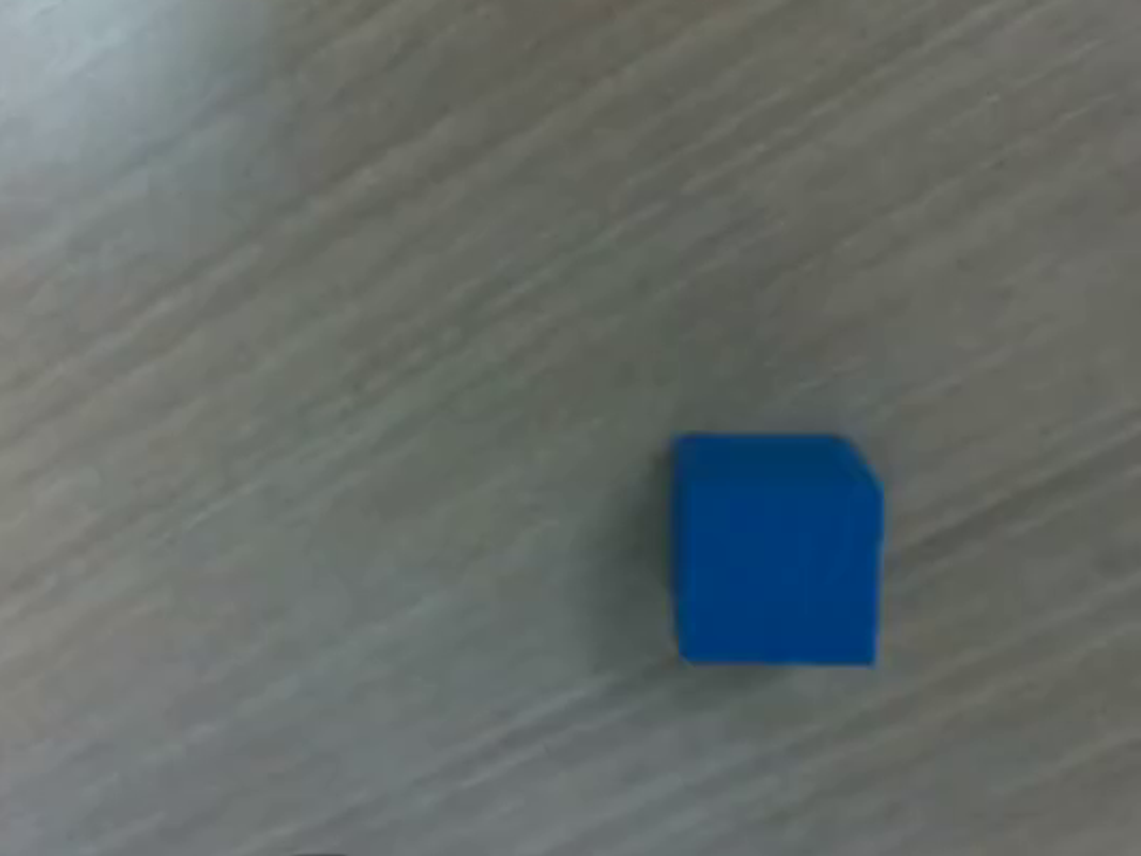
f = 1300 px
Not the length, the width: how wide is the blue cube at pixel (x=778, y=531)? In cm, please.
2.6cm.

So how far away from us is the blue cube at pixel (x=778, y=531) in this picture? In cm, please.
17.0cm.

